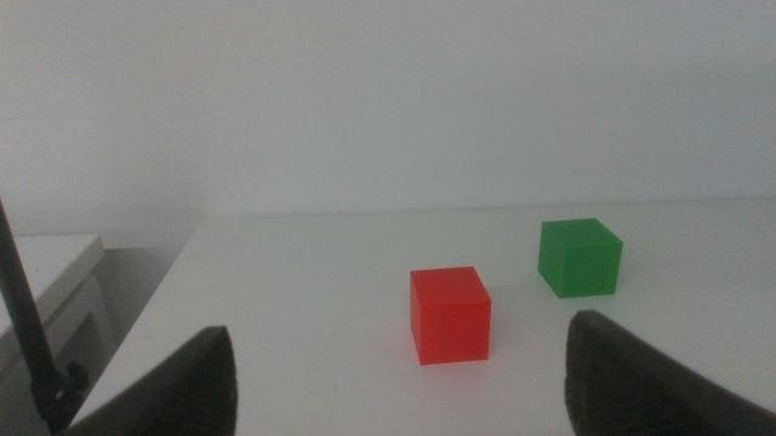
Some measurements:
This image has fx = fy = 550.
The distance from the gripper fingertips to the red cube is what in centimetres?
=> 26.6 cm
